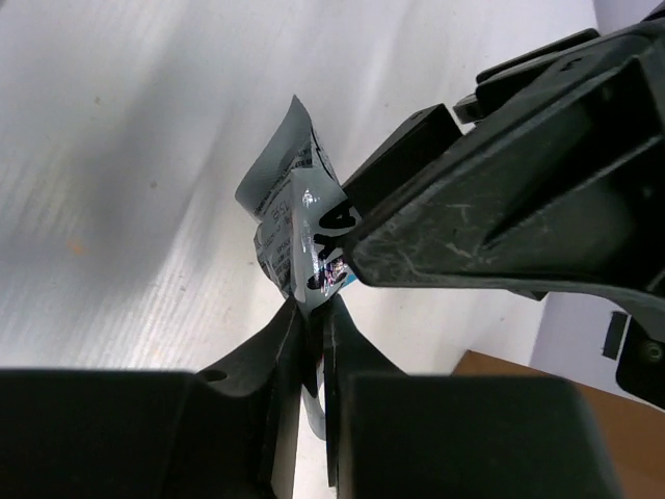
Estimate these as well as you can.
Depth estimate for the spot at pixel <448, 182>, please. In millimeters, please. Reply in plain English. The spot at pixel <448, 182> lies at roughly 95 millimeters from the camera.
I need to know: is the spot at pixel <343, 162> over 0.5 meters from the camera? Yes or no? no
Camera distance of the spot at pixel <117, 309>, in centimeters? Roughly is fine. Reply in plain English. The depth of the spot at pixel <117, 309> is 17 centimeters.
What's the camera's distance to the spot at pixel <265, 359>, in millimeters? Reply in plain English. The spot at pixel <265, 359> sits 85 millimeters from the camera.
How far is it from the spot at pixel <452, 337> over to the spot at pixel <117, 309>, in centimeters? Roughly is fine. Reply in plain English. The segment joining the spot at pixel <452, 337> and the spot at pixel <117, 309> has a length of 33 centimeters.
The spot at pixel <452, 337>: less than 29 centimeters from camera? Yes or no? no
